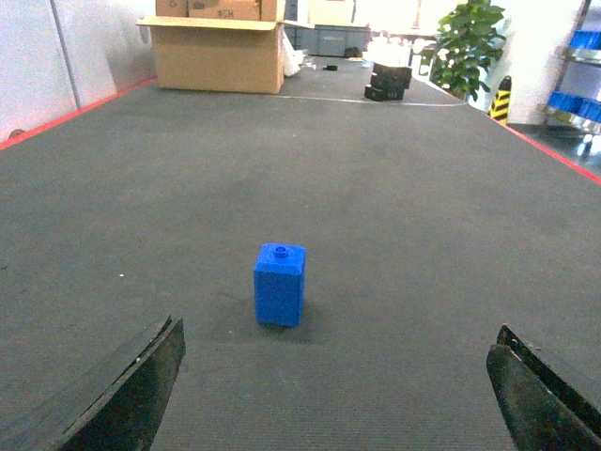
Any idea how wide the blue container at x=280, y=262 is?
A) 8.2 centimetres B) 4.7 centimetres C) 14.5 centimetres
=> B) 4.7 centimetres
What length does the blue container at x=280, y=262 have?
A) 4.3 centimetres B) 8.4 centimetres C) 2.1 centimetres
=> B) 8.4 centimetres
